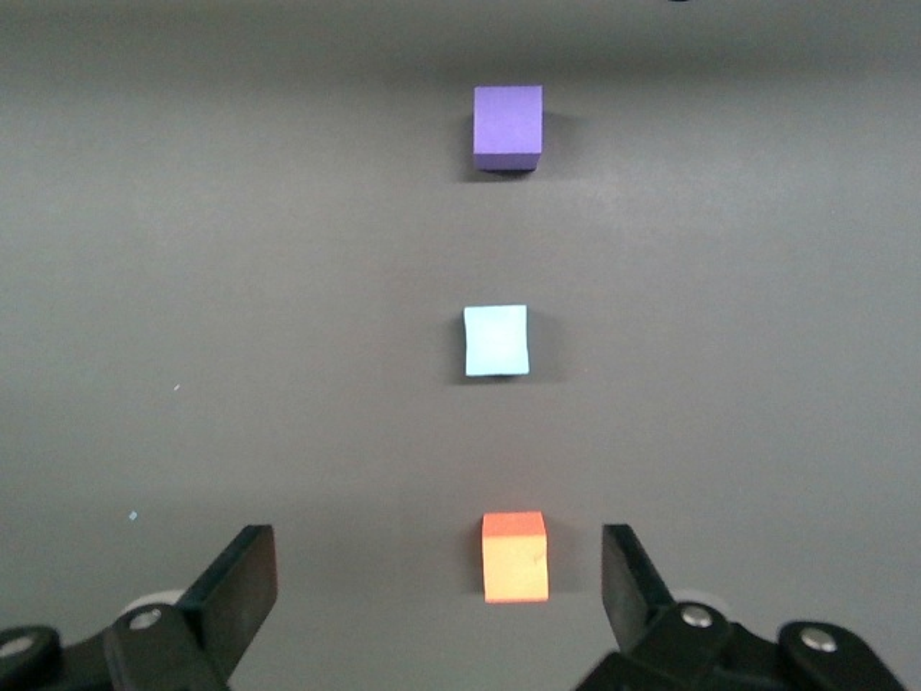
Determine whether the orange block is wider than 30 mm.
yes
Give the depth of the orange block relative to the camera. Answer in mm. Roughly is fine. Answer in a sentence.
From the lens, the orange block is about 534 mm away.
